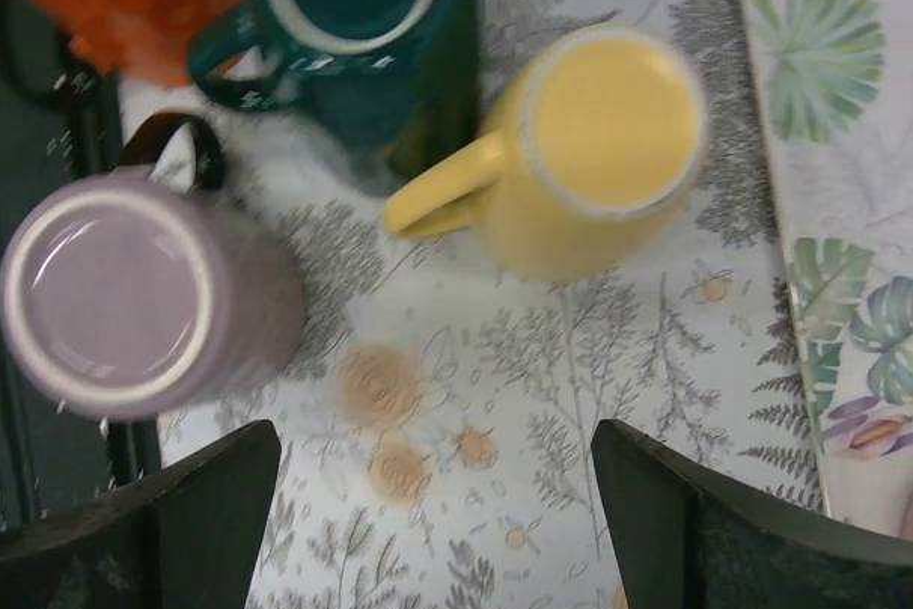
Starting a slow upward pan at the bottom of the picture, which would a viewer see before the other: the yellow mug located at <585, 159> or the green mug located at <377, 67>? The yellow mug.
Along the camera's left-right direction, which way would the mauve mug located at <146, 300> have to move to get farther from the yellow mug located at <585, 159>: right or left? Left.
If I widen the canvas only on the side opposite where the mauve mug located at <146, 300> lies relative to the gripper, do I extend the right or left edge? Right.
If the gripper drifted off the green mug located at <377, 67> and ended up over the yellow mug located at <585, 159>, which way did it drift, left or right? Right.
